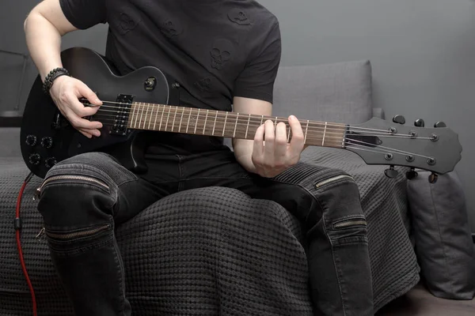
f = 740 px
the black electric guitar measured length (metres): 0.96
the shirt sleeve seen at column 261, row 69 z-depth (metres): 1.76
nearest pick (the black electric guitar, the sofa cushion seen at column 325, row 92): black electric guitar
the guitar neck width (real) (metres): 0.05
the sofa cushion seen at column 325, row 92 distance from the black electric guitar seen at column 160, row 114 (metres): 0.92
